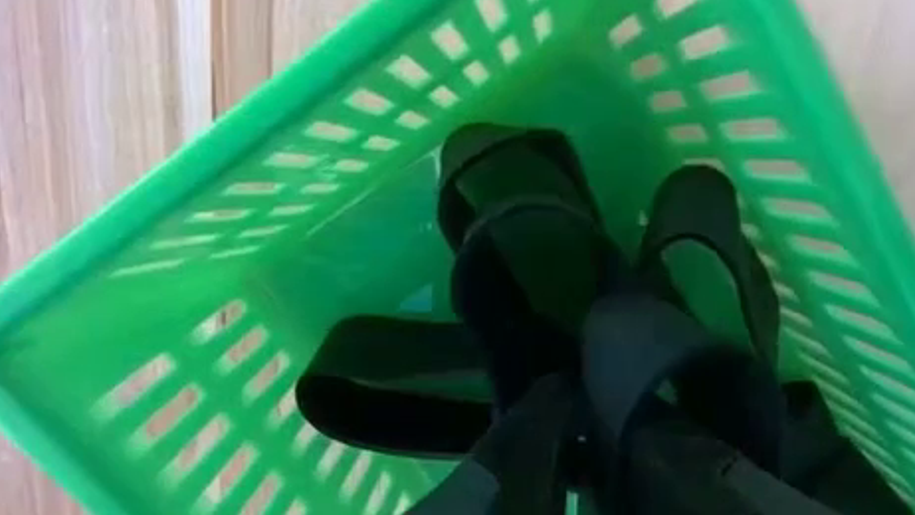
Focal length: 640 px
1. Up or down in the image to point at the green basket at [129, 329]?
Go up.
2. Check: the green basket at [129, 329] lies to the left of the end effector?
yep
